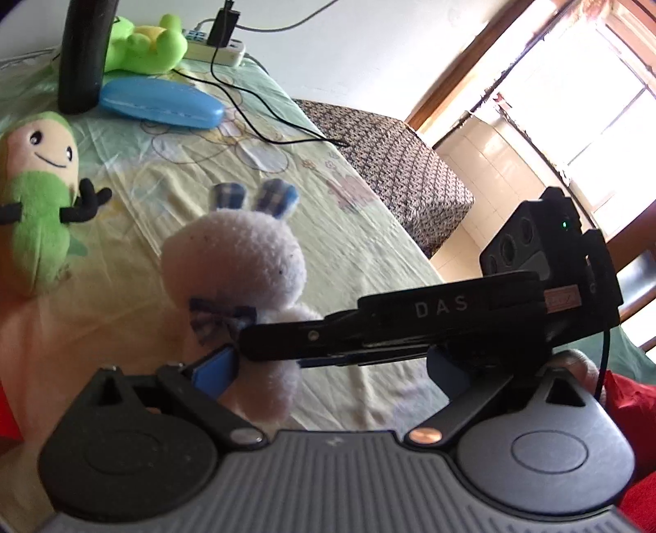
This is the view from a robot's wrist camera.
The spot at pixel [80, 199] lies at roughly 14 centimeters from the camera.
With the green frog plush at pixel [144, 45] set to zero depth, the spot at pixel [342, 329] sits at -12 centimeters.
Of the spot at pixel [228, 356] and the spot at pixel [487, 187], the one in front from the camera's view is the spot at pixel [228, 356].
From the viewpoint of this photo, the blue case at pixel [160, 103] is 24 centimeters away.
